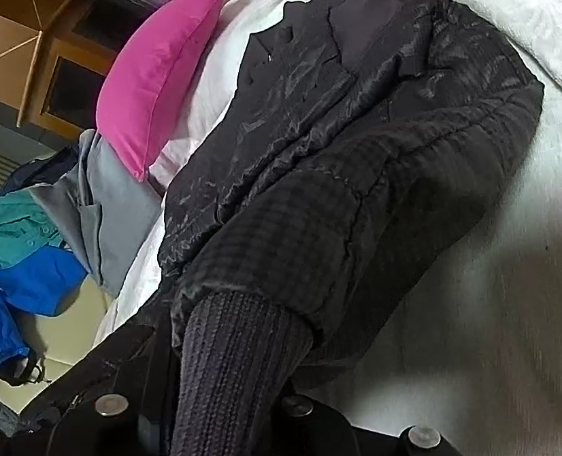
> Give the depth of the surface at (x=432, y=373) relative to the camera. No need to be exact. Write numbers in words.
twenty centimetres
> I'd like the distance from the camera to the surface at (x=151, y=61). No need to be exact. Write numbers in words.
sixty-five centimetres
> Please give distance of the surface at (x=211, y=90) from the surface at (x=429, y=421). No need to be exact. Write numbers in words.
sixty-six centimetres
> In terms of distance to the camera, which is greater: the surface at (x=377, y=32) or the surface at (x=52, y=198)?
the surface at (x=52, y=198)
> distance from camera to the surface at (x=211, y=90)? No need to be exact. Write numbers in words.
seventy-one centimetres
> please estimate depth for the surface at (x=91, y=199)
No need to be exact. Write numbers in words.
ninety centimetres
